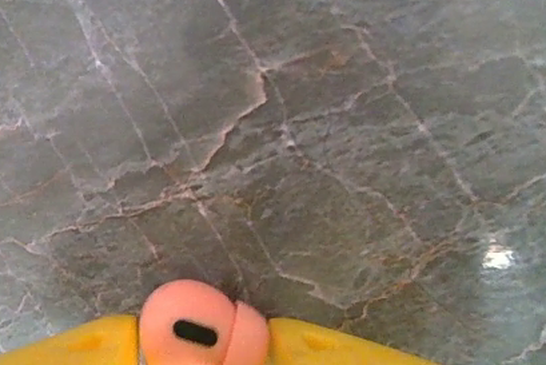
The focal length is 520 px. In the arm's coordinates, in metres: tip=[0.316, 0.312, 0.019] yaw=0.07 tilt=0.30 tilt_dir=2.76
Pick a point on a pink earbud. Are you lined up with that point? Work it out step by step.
Pink earbud: pixel (196, 340)
Where the gripper would land: (203, 337)
Offset right in the picture ≈ 0.000 m
Offset up in the picture ≈ 0.006 m
Picture right, in the arm's axes = (cos(yaw), sin(yaw)) = (cos(0.07), sin(0.07)) = (0.998, 0.070)
Picture up, in the arm's axes = (-sin(yaw), cos(yaw)) = (-0.070, 0.998)
Move = offset right × picture right + offset up × picture up = 0.000 × (0.998, 0.070) + 0.006 × (-0.070, 0.998) = (0.000, 0.006) m
Goal = tip + move = (0.316, 0.312) + (0.000, 0.006) = (0.316, 0.318) m
Distance to move = √(0.000² + 0.006²) = 0.006 m
Lined up (within 0.02 m)? 0.006 < 0.02, so yes
